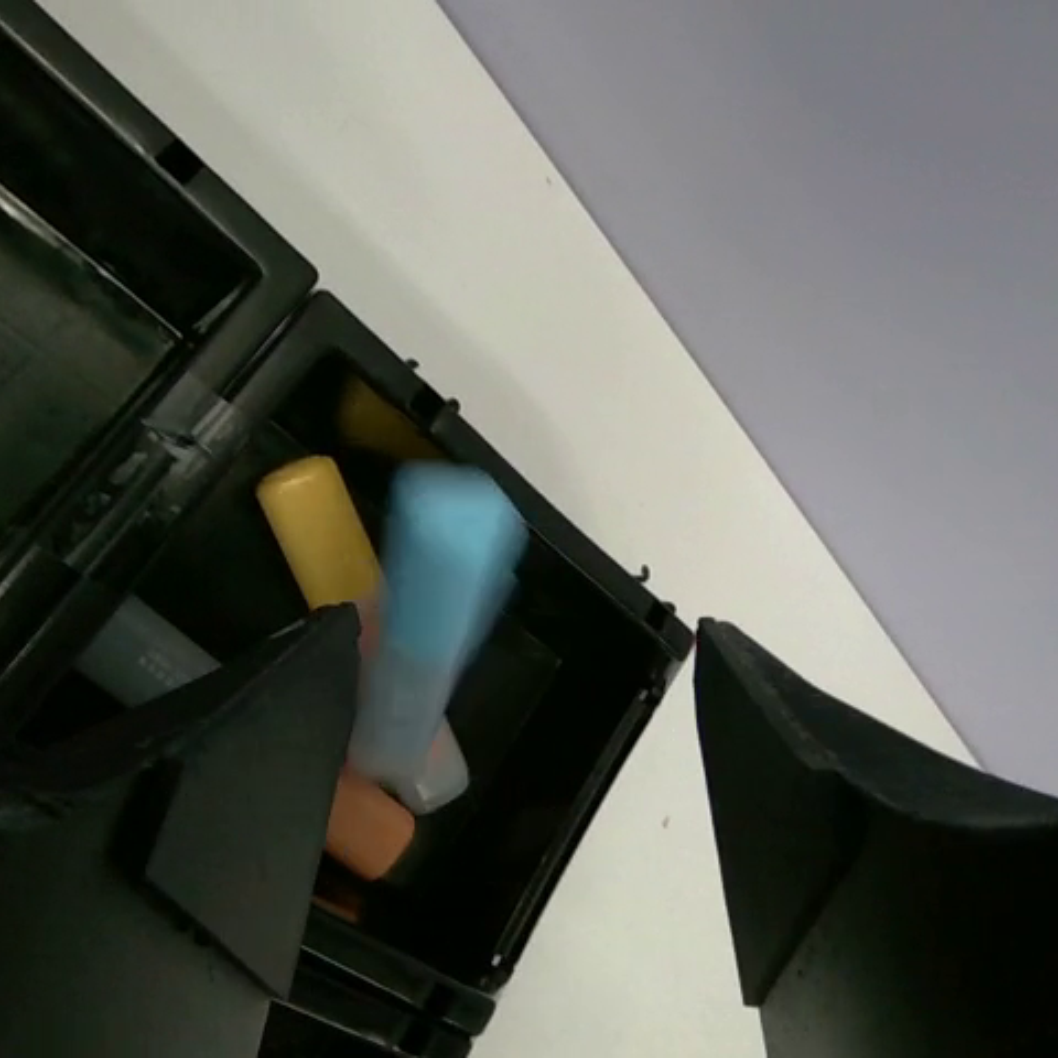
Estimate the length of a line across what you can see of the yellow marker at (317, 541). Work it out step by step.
Physical size ≈ 2.4 cm
Edges: (284, 556), (360, 522)
Apparent size = √((360 - 284)² + (556 - 522)²) = 83 px
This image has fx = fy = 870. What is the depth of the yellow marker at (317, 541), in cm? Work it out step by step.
Distance from the camera = focal length · physical size / apparent size = 870 · 2.4 / 83 = 25.2 cm
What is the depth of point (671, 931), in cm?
35.3
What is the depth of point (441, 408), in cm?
20.8
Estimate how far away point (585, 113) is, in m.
0.297
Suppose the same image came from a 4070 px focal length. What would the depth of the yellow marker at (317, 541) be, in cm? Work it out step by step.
Distance from the camera = focal length · physical size / apparent size = 4070 · 2.4 / 83 = 117.7 cm
